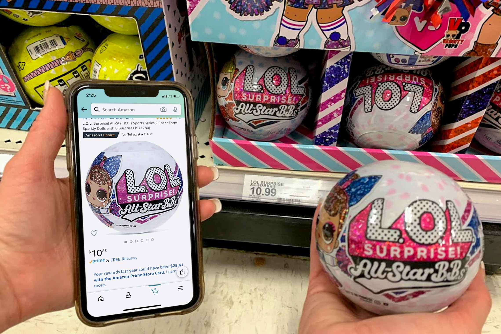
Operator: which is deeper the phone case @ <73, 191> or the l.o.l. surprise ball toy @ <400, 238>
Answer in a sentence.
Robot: The phone case is the more distant one.
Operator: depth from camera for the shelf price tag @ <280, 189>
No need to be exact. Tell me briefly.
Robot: Maybe 432 mm.
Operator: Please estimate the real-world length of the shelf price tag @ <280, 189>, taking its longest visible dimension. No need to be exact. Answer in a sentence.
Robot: It comes to about 64 mm.
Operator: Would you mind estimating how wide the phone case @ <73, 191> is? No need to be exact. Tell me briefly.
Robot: Probably around 94 mm.
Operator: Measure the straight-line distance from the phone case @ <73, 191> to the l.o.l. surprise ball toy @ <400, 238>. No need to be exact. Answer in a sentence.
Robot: They're about 233 mm apart.
